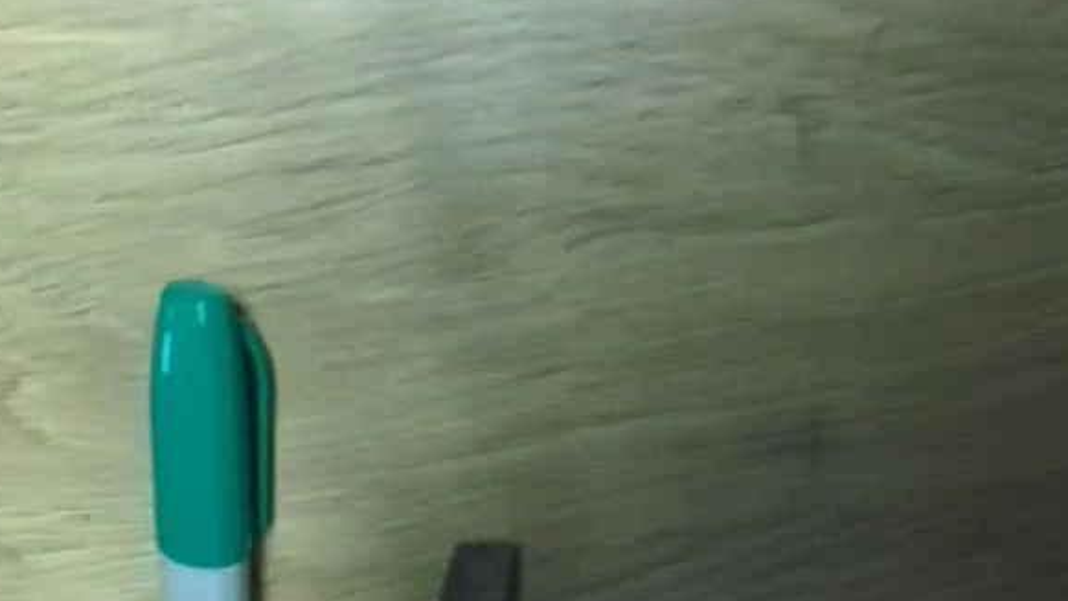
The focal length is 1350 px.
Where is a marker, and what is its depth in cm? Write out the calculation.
Location: (210, 366)
Endpoints: (155, 521), (269, 521)
Span in the image = 269 − 155 = 114 px
Actual span ≈ 2.1 cm
Distance = focal length × actual span ÷ span in the image = 1350 × 2.1 ÷ 114 = 24.9 cm
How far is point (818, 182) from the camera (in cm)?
25.4
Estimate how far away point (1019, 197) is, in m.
0.26
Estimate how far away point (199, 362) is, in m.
0.24
